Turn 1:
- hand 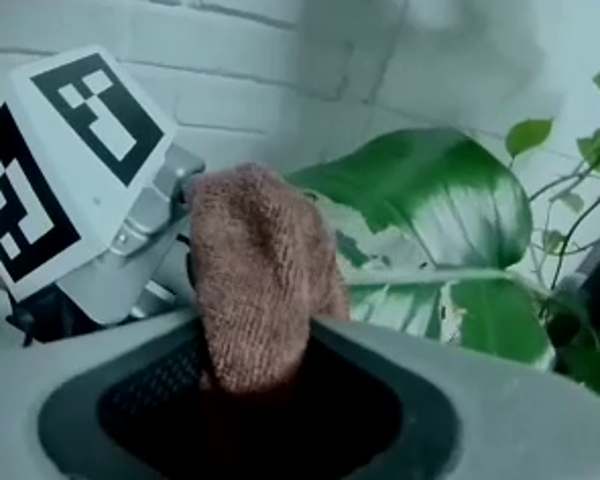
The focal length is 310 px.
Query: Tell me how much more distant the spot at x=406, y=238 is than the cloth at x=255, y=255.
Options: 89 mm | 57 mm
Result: 89 mm
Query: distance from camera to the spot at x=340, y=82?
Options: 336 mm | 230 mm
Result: 336 mm
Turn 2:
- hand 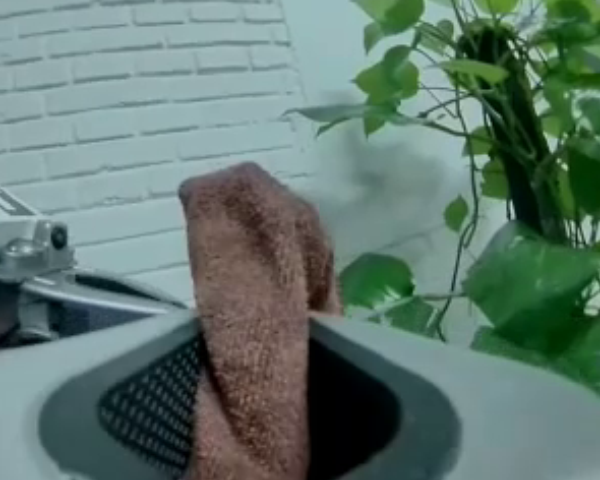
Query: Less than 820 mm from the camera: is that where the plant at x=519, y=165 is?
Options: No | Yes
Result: Yes
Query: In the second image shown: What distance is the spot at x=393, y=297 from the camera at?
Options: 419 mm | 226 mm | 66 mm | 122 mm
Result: 419 mm
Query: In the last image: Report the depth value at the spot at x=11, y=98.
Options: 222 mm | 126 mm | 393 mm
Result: 393 mm
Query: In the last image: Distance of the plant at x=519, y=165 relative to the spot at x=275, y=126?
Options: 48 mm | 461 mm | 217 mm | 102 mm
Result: 461 mm
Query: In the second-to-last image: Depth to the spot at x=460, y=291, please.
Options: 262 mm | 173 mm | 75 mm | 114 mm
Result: 173 mm
